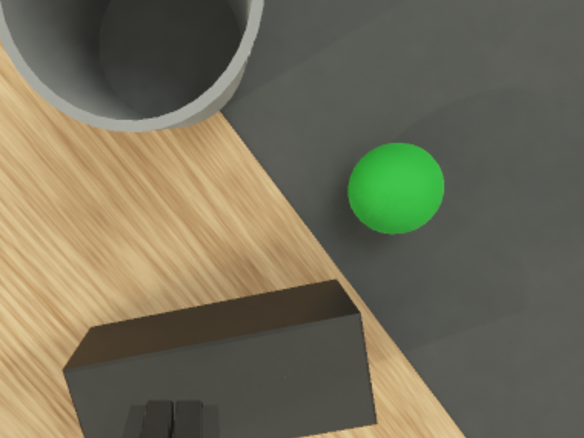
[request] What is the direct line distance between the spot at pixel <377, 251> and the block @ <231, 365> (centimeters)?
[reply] Looks like 9.6 cm.
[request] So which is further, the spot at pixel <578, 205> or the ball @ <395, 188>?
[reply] I'd go with the spot at pixel <578, 205>.
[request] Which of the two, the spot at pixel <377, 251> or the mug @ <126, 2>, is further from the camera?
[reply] The spot at pixel <377, 251>, it's more distant.
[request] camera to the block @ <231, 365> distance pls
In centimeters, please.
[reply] About 20.9 cm.
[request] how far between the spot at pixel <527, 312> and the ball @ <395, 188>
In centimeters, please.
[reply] Roughly 11.6 cm in a straight line.
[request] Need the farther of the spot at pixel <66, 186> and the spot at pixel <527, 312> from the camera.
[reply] The spot at pixel <527, 312> lies farther out.
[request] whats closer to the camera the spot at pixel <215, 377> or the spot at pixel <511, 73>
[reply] The spot at pixel <215, 377> is nearer the lens.
